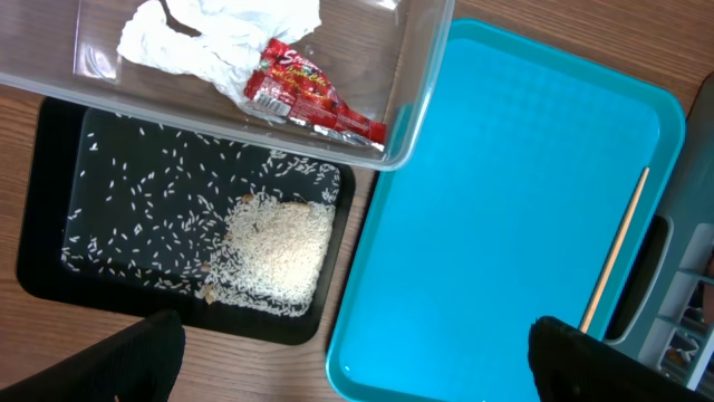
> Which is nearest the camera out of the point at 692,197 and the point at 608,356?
Depth-wise, of the point at 692,197 and the point at 608,356, the nearer is the point at 608,356.
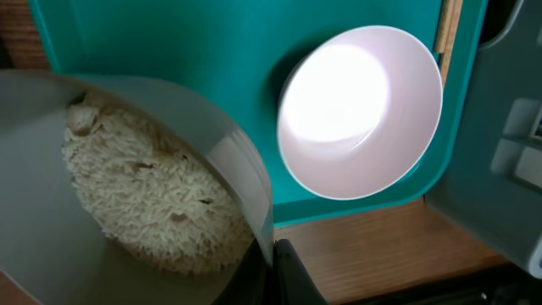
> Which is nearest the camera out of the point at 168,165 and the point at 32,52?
Depth-wise, of the point at 168,165 and the point at 32,52, the nearer is the point at 168,165.
